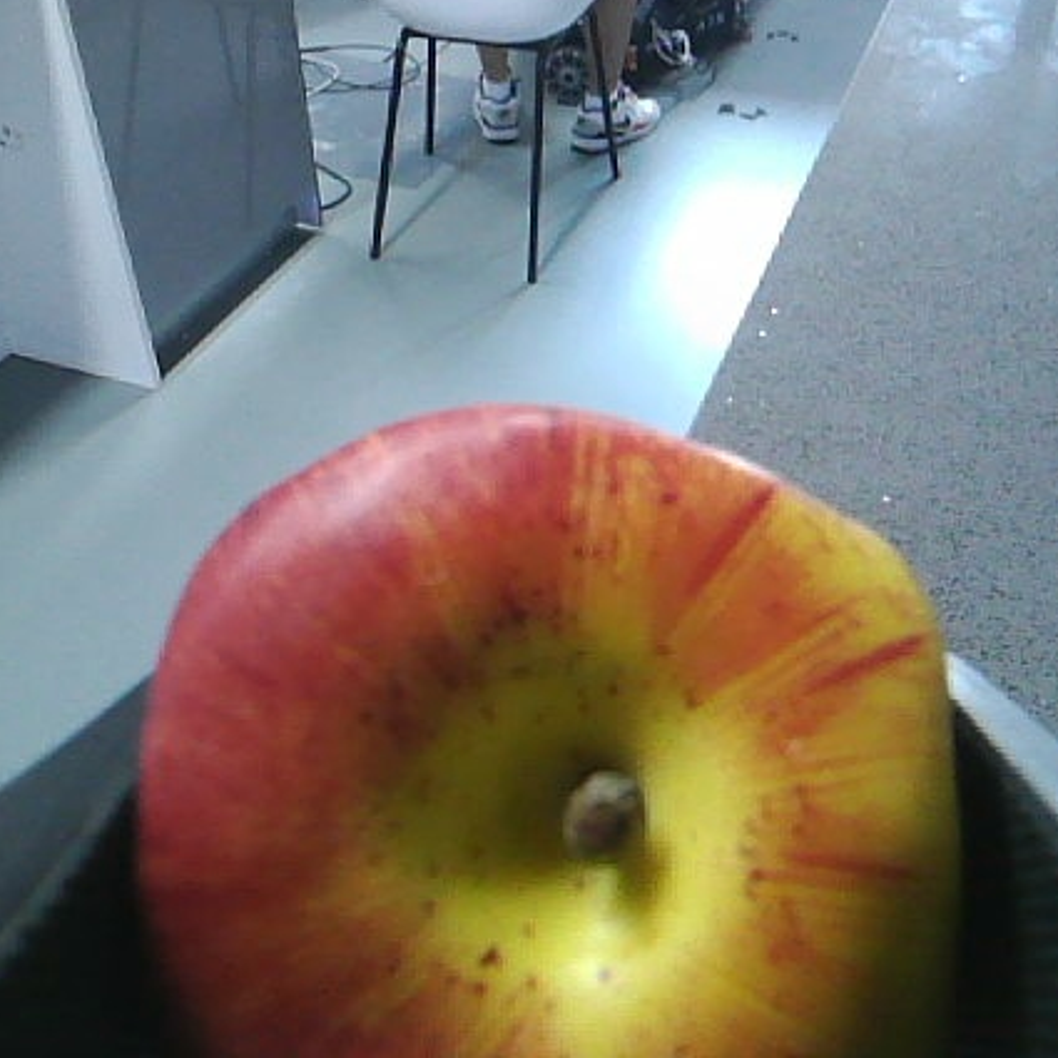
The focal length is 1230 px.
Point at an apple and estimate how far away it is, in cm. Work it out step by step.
Pixel: (551, 735)
Endpoints: (145, 730), (949, 730)
Size in the image = 949 - 145 = 804 px
Actual size ≈ 5.9 cm
Distance = focal length * actual size / size in the image = 1230 * 5.9 / 804 = 9.0 cm
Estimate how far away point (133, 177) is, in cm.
210.2
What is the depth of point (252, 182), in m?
2.470
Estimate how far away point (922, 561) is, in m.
0.722
